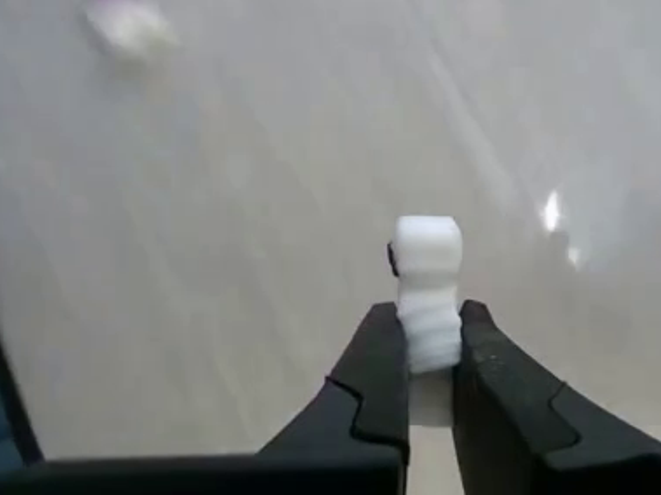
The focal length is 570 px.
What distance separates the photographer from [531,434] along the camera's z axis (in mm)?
62

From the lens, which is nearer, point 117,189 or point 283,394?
point 283,394

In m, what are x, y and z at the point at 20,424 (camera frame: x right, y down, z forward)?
(-0.140, 0.081, 0.272)

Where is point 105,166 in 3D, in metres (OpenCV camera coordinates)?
(-0.089, -0.032, 0.237)

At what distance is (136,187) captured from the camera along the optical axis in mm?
228

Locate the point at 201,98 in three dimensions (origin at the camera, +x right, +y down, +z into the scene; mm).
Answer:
(-46, -54, 210)

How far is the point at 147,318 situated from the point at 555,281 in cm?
15.4

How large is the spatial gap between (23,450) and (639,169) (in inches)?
10.96

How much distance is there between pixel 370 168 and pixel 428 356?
0.09 meters

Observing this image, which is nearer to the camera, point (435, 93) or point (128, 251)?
point (435, 93)

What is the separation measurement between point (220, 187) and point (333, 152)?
4.8cm

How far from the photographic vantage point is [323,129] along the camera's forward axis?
18.3cm

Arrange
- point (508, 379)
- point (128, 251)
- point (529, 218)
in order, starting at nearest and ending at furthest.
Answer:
point (508, 379)
point (529, 218)
point (128, 251)

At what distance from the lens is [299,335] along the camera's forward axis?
190 millimetres

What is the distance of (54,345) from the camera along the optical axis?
25.7 centimetres

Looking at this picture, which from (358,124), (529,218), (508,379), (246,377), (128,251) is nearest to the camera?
(508,379)

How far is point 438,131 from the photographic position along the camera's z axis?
16.2cm

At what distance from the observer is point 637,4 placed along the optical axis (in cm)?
13.4

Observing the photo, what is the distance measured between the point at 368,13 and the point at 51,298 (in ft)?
0.60

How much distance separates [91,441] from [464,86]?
0.21m

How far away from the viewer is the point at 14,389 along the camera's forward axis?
27.3 centimetres

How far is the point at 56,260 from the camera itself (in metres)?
0.26

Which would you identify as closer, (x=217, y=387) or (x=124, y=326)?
(x=217, y=387)
